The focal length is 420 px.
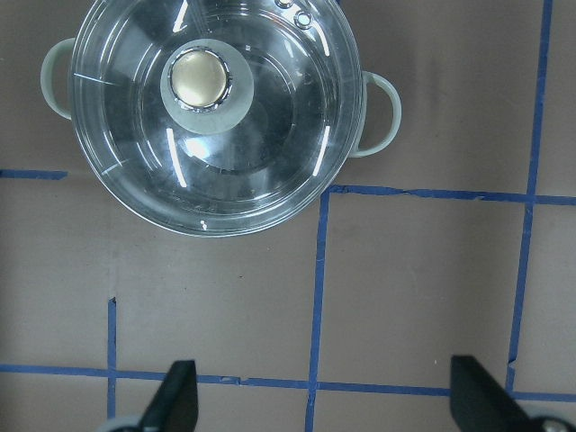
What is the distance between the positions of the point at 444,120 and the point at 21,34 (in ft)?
1.62

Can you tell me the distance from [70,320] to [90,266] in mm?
72

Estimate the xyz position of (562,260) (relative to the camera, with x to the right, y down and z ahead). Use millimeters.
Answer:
(317, 52, 486)

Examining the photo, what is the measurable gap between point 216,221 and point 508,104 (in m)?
0.35

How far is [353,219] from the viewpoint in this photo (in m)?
0.49

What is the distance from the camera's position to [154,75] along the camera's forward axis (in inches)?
16.48

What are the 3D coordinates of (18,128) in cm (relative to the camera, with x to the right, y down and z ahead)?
(-31.6, -10.2, 48.6)

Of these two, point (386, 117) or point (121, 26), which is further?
point (386, 117)

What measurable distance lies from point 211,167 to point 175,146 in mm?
43

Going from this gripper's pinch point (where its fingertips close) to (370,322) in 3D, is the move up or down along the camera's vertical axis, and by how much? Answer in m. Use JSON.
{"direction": "down", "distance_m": 0.069}

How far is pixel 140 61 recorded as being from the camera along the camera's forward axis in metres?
0.39

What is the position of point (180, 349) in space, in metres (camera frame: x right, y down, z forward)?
(-0.132, 0.161, 0.505)

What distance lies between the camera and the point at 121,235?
49.4 centimetres

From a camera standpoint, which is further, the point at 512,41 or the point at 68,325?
the point at 68,325

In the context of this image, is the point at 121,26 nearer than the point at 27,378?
Yes

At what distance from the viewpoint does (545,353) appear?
49.6 cm

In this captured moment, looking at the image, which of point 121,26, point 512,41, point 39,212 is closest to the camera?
point 121,26

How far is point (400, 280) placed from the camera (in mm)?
492

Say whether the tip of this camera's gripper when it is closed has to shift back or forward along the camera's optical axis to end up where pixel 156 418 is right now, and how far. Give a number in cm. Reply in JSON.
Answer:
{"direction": "back", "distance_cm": 4.9}

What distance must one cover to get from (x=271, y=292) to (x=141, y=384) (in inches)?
7.76

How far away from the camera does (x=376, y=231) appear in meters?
0.49

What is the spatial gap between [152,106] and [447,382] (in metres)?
0.46

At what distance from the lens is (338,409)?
19.98 inches

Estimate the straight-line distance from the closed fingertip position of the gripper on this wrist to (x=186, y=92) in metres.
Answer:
0.20

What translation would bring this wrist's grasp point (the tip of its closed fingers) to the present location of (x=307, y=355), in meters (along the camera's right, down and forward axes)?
(0.009, 0.109, 0.342)

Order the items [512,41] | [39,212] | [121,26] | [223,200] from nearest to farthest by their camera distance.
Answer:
1. [121,26]
2. [223,200]
3. [512,41]
4. [39,212]

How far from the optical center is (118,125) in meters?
0.38
